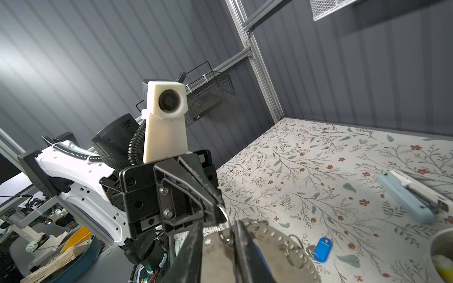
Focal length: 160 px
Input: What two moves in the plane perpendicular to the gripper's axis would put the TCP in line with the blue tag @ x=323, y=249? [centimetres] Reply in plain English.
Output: Go 21.2cm to the right and 24.0cm down.
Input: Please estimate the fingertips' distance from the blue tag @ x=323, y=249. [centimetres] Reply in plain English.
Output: Looks like 34.4cm.
